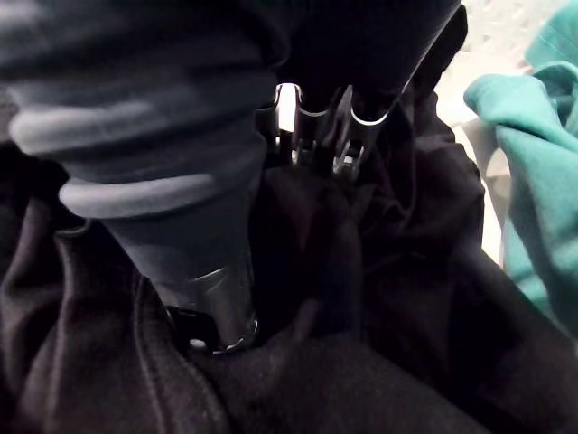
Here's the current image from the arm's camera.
what depth is pixel (309, 359) at
Report lengths in inches. Roughly is fine.
3 inches.
Which sits in front relative to the camera, pixel (357, 128) or pixel (252, 336)?
Pixel (252, 336).
Let me know the depth of pixel (256, 395). Report lengths in inches. Roughly is fine.
3 inches.
what's the real distance pixel (142, 373) to pixel (356, 37)
Report lengths in inches. Roughly is fine.
4 inches.
Please tell me the depth of pixel (147, 323) as seen from the camera. Report lengths in inches. Roughly is fine.
3 inches.
Pixel (357, 128) is how far from pixel (252, 336) (inches)? Roughly is fine.
3 inches.
How much distance separates the camera from pixel (142, 373) (inches)? Roughly is fine.
3 inches.
